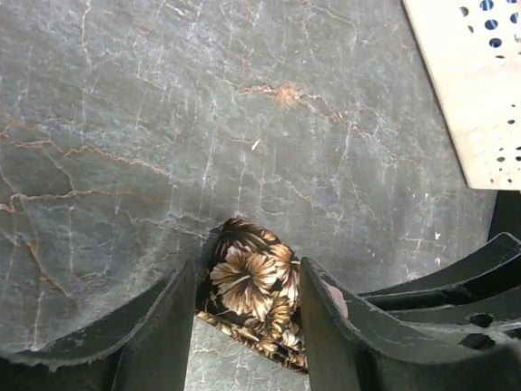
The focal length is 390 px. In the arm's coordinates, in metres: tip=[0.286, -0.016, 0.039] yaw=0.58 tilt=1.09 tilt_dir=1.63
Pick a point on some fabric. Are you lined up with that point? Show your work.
Fabric: pixel (249, 288)
Going straight down, the gripper lands at: (225, 265)
Error right in the picture ≈ 0.006 m
Error up in the picture ≈ -0.009 m
Picture right, in the arm's axes = (cos(yaw), sin(yaw)) = (cos(0.58), sin(0.58)) = (0.836, 0.548)
Picture up, in the arm's axes = (-sin(yaw), cos(yaw)) = (-0.548, 0.836)
Move = error right × picture right + error up × picture up = 0.006 × (0.836, 0.548) + (-0.009) × (-0.548, 0.836) = (0.010, -0.004) m
Target = tip + move = (0.286, -0.016) + (0.010, -0.004) = (0.296, -0.020) m
Length of the move = √(0.010² + (-0.004)²) = 0.011 m
Lined up (within 0.02 m)? 0.011 < 0.02, so yes
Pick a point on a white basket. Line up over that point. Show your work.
White basket: pixel (506, 47)
Going straight down, the gripper lands at: (225, 265)
Error right in the picture ≈ 0.224 m
Error up in the picture ≈ 0.140 m
Picture right, in the arm's axes = (cos(yaw), sin(yaw)) = (cos(0.58), sin(0.58)) = (0.836, 0.548)
Picture up, in the arm's axes = (-sin(yaw), cos(yaw)) = (-0.548, 0.836)
Move = error right × picture right + error up × picture up = 0.224 × (0.836, 0.548) + 0.140 × (-0.548, 0.836) = (0.111, 0.240) m
Target = tip + move = (0.286, -0.016) + (0.111, 0.240) = (0.397, 0.224) m
Length of the move = √(0.111² + 0.240²) = 0.264 m
Lined up already (within 0.02 m)? 0.264 ≥ 0.02, so no
